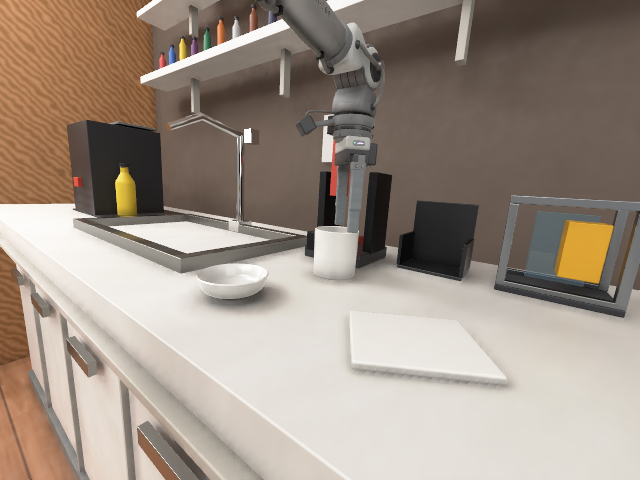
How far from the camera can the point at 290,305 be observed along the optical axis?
1.367ft

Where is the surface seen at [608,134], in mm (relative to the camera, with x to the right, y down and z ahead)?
(761, -278, 726)

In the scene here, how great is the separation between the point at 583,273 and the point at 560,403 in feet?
1.121

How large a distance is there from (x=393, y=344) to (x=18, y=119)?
2.279m

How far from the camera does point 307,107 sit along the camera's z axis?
1.273m

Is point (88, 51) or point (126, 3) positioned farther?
point (126, 3)

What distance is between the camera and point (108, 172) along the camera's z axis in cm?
117.5

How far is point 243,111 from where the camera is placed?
60.02 inches

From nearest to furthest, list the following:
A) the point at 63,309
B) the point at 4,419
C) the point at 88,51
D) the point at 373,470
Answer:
the point at 373,470
the point at 63,309
the point at 4,419
the point at 88,51

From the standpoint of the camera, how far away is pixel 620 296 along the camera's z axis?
1.449ft

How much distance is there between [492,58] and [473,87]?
87mm

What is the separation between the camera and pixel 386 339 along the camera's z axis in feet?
1.044

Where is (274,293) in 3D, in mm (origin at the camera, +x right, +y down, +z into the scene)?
(-76, 89, 459)

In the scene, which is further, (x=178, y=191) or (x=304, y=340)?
(x=178, y=191)

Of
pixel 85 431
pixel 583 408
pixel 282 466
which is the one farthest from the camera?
pixel 85 431

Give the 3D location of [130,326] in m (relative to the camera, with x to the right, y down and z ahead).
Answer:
(-0.247, 0.113, 0.358)

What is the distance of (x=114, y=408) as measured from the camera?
0.714 metres

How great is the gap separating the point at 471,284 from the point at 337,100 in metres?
0.443

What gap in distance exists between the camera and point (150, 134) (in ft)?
4.204

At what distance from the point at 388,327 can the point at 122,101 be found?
237.4 cm

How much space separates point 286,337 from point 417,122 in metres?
0.950

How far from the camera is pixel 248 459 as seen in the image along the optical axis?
0.768ft

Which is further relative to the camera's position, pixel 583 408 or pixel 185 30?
pixel 185 30
